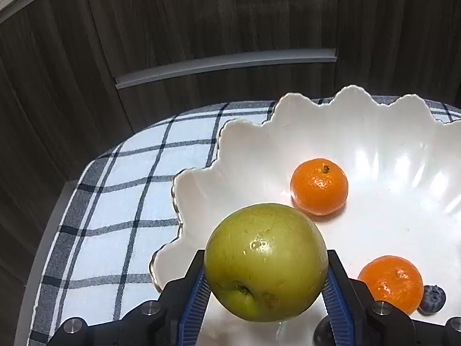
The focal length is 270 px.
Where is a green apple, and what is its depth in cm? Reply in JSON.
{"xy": [264, 256], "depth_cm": 8.6}
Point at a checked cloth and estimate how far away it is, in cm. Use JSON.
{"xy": [118, 218], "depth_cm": 23.2}
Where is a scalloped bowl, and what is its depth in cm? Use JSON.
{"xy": [428, 199], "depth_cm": 21.7}
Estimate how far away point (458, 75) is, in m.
0.609
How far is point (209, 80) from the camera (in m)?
0.648
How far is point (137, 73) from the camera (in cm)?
61.2
